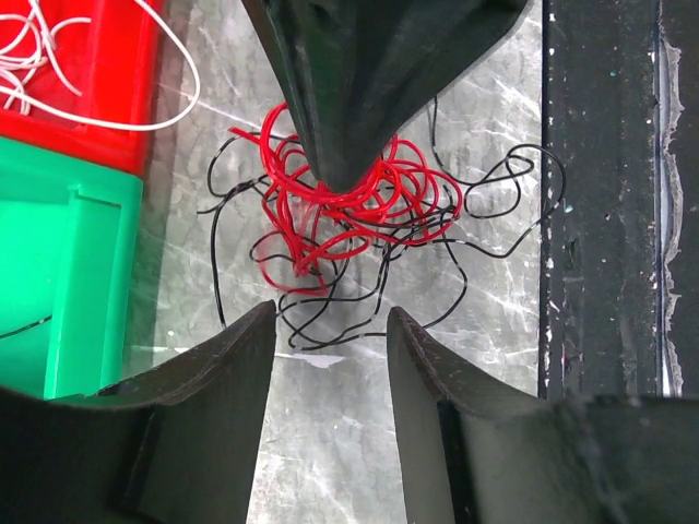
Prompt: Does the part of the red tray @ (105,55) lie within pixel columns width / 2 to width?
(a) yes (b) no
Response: b

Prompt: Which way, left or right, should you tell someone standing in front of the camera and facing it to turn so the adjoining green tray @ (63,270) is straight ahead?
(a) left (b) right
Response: b

